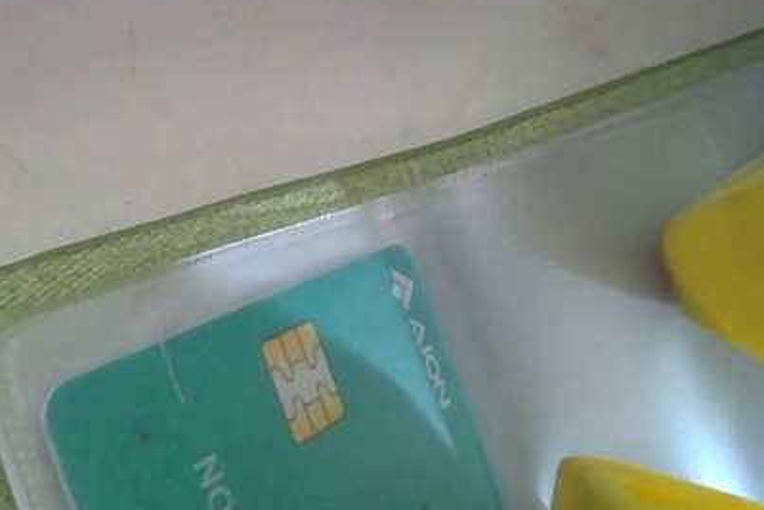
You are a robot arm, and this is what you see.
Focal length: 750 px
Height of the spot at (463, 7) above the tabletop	0.0 inches
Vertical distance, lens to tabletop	4.0 inches
